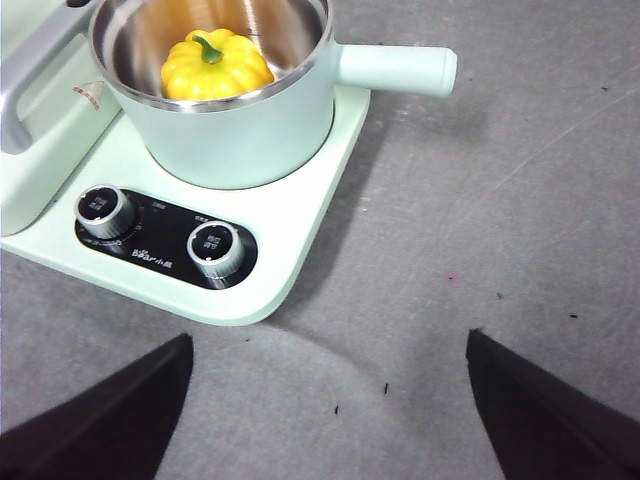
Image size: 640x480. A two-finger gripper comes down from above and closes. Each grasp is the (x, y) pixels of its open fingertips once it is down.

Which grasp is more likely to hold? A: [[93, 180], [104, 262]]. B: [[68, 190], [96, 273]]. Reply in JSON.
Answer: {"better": "A", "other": "slips"}

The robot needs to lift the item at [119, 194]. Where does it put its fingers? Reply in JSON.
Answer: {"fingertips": [[88, 182], [136, 251]]}

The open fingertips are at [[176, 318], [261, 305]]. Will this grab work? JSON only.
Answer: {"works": false, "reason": "misses"}

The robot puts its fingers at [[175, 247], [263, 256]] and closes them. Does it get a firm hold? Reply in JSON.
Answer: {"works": true}

